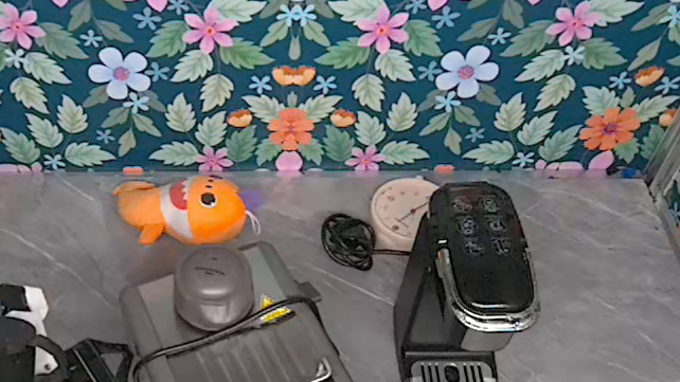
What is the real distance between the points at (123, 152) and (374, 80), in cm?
40.7
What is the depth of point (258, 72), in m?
1.121
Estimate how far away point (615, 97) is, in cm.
115.5
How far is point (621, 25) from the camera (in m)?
1.060
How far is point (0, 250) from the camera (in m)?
1.148
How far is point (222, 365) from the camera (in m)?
0.704
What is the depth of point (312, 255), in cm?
112.4
